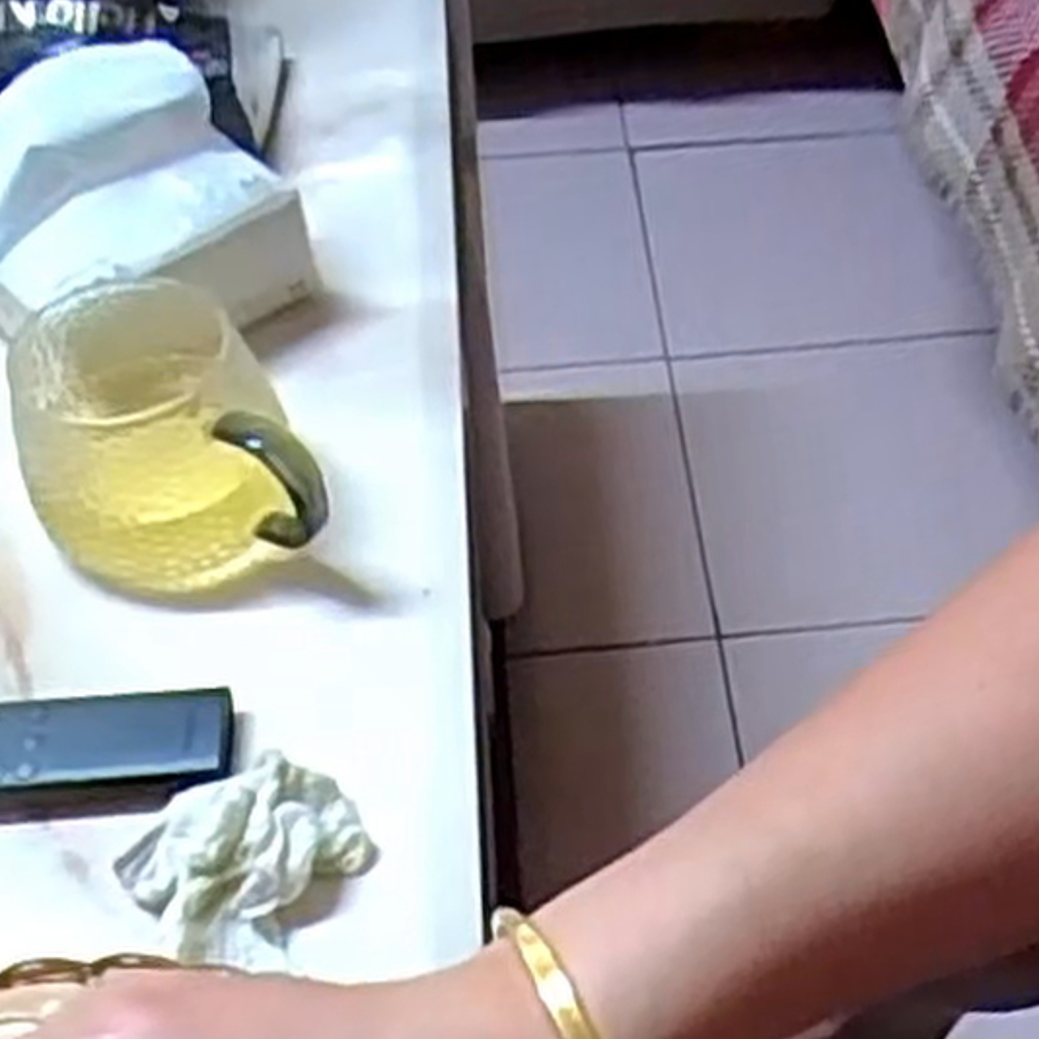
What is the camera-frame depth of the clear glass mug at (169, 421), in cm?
57.0
